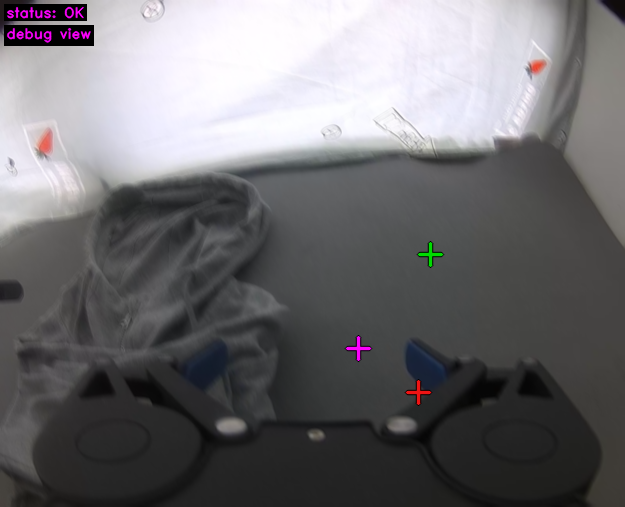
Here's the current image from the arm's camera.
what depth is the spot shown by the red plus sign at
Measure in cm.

~20.2 cm

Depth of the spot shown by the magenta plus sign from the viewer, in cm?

~23.1 cm

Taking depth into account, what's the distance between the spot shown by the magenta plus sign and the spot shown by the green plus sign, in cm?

~14.1 cm

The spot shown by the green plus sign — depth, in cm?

~30.3 cm

